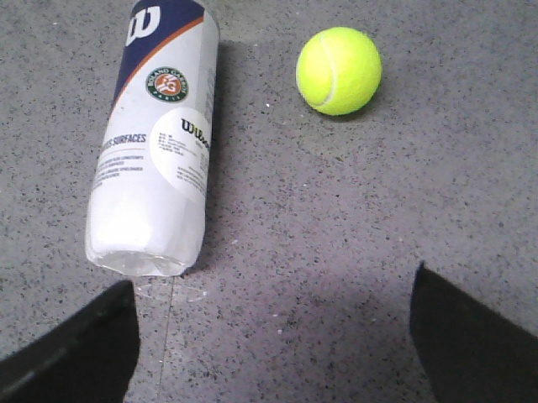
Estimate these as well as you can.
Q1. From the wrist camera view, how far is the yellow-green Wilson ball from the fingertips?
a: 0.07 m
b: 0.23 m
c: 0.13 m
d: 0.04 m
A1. b

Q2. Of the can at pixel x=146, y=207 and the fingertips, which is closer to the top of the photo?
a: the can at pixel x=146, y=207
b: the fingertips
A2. a

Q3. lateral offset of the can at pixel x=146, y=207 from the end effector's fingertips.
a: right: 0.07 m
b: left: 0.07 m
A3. b

